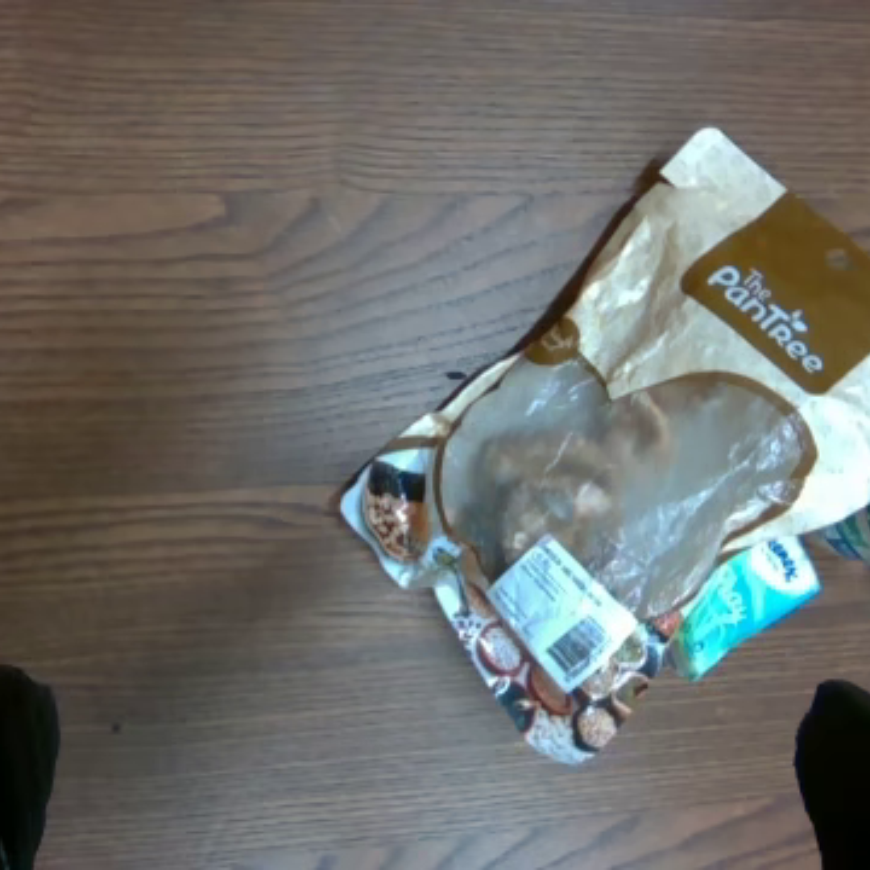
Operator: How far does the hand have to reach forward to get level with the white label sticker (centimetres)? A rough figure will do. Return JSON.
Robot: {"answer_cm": 16}
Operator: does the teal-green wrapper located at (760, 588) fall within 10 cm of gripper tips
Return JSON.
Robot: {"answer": false}
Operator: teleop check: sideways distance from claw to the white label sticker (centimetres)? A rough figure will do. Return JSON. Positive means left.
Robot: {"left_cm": -6}
